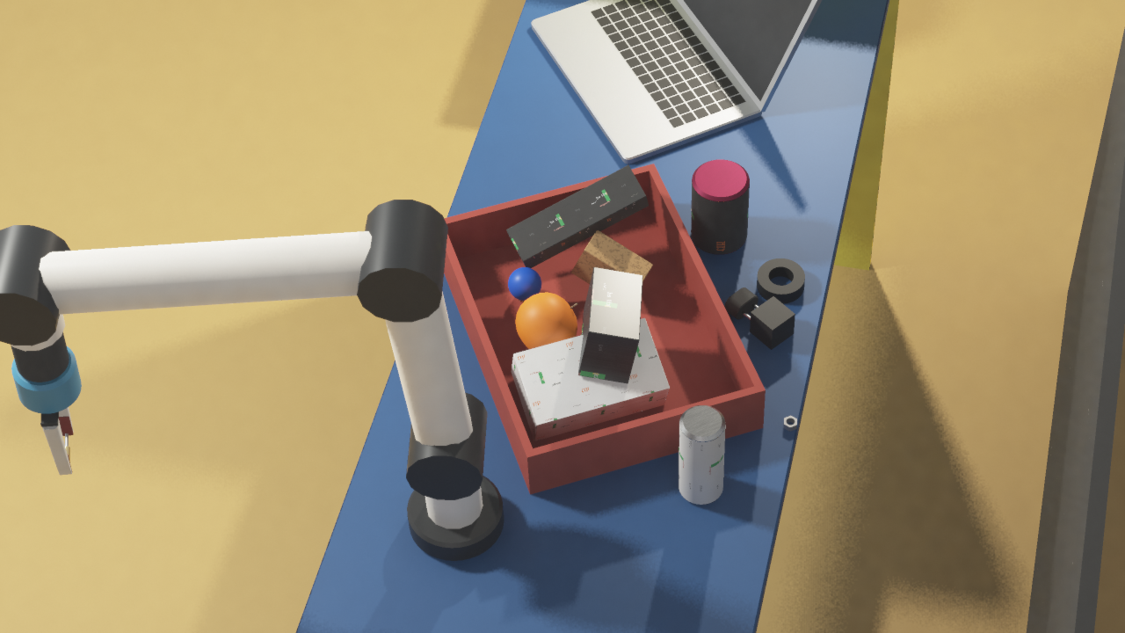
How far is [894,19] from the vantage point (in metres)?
3.330

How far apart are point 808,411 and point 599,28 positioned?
77.4 cm

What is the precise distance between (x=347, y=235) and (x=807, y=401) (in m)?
1.468

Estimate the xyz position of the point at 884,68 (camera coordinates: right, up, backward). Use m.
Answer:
(0.494, 0.381, -3.408)

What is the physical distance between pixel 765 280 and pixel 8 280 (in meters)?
1.008

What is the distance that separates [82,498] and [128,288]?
51.68 inches

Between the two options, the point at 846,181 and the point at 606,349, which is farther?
the point at 846,181

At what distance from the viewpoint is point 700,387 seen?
9.065 feet

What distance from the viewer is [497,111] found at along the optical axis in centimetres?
309.1

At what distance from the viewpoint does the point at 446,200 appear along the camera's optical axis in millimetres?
3904

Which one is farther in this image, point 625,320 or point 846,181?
point 846,181

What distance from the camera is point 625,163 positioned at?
301.8 centimetres

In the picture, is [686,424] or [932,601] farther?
[932,601]

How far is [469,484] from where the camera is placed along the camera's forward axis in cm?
250.7

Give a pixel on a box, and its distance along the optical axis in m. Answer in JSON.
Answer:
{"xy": [611, 325], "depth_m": 2.651}

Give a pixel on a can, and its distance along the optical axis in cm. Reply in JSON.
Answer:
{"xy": [720, 207], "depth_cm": 283.1}

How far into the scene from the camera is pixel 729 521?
2.636 metres

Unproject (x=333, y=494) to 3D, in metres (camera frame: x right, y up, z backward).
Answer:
(-0.361, -0.281, -3.506)

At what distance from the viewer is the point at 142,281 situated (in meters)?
2.281
